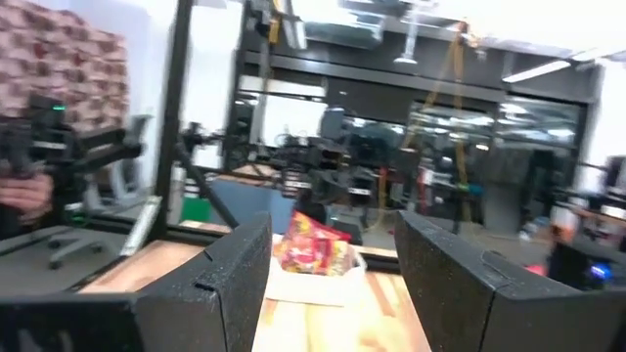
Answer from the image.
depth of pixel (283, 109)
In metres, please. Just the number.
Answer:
3.809
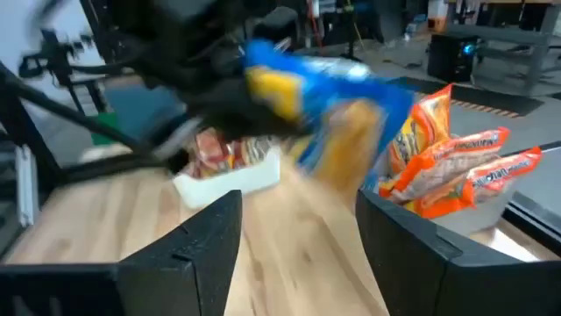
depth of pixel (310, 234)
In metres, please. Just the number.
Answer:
0.412
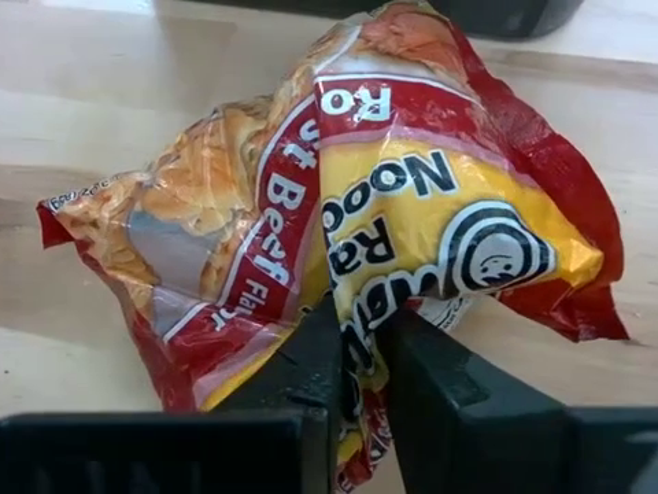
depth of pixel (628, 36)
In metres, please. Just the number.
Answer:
0.158
